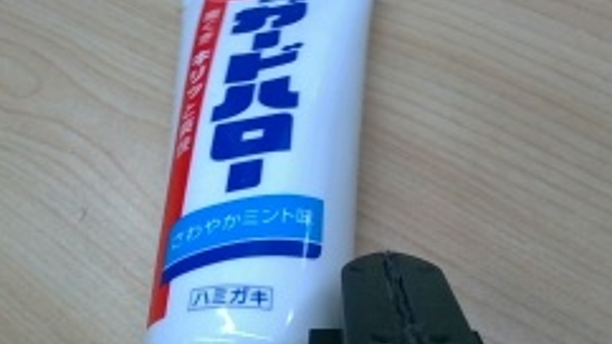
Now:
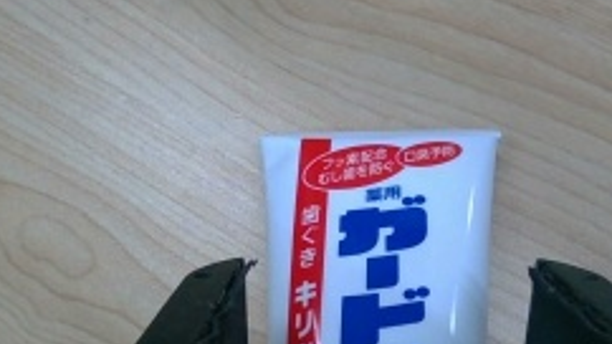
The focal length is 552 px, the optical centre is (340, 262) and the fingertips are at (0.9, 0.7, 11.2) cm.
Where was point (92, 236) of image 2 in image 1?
[40, 67]
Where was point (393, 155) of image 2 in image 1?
out of view
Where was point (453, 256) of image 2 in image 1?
[327, 24]
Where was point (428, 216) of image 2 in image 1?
[308, 5]
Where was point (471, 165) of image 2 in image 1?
out of view
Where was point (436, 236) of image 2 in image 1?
[313, 16]
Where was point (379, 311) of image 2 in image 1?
[260, 60]
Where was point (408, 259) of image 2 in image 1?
[288, 30]
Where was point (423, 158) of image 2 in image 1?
out of view
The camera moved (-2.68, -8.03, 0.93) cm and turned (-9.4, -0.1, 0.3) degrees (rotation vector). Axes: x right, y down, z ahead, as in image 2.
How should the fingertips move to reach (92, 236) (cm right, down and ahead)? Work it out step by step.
Match in image 1: (40, 67)
Lens distortion: small
With the camera's turn undone = (40, 67) rotated by (9.4, 0.1, -0.3) degrees = (17, -40)
Shift in y = -40 − 236 = -276 px
Pixels from centre = -40 − 262 = -302 px
Depth = (focal length × move down − pixels from centre × move ahead) ÷ shift = (552 × (-8.03) − (-302) × 0.93) ÷ (-276) = (-4432.56 − (-280.86)) ÷ (-276) = -4151.7 ÷ (-276) = 15.0 cm
Right of the camera = (x − centre x) × depth ÷ focal length = (92 − 340) × 15.0 ÷ 552 = -6.7 cm
Down from the camera = (y − centre y) × depth ÷ focal length = (236 − 262) × 15.0 ÷ 552 = -0.7 cm
Offset = (right, down, depth) − fingertips = (-6.7, -0.7, 15.0) − (0.9, 0.7, 11.2) = (-7.6, -1.4, 3.8) cm
Between the fingers? no
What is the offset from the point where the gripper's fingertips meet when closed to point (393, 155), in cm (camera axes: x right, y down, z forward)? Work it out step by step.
Match in image 1: out of view, so can't triangulate
Depth ≈ 13.1 cm
Right of the camera = (x − centre x) × depth ÷ focal length = (393 − 340) × 13.1 ÷ 552 = 1.3 cm
Down from the camera = (y − centre y) × depth ÷ focal length = (155 − 262) × 13.1 ÷ 552 = -2.5 cm
Offset = (right, down, depth) − fingertips = (1.3, -2.5, 13.1) − (0.9, 0.7, 11.2) = (0.4, -3.2, 1.9) cm
Between the fingers? no
